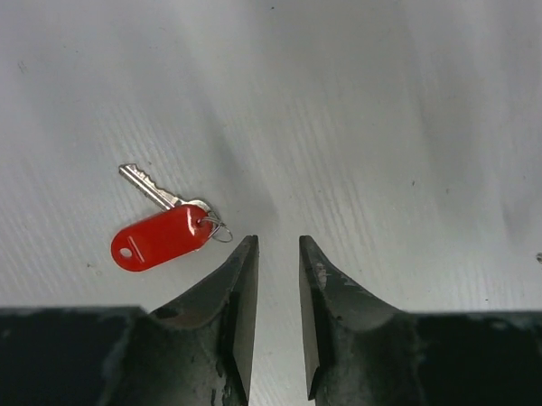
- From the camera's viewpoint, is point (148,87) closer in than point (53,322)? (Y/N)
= N
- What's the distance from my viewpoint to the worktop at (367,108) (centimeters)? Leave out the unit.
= 16.6
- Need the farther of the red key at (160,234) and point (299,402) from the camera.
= point (299,402)
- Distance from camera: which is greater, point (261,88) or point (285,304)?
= point (285,304)
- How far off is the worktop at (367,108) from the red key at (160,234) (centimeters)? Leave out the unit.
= 11.4
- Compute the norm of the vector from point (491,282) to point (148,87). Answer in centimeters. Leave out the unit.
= 21.2
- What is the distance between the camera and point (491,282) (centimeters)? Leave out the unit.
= 20.1
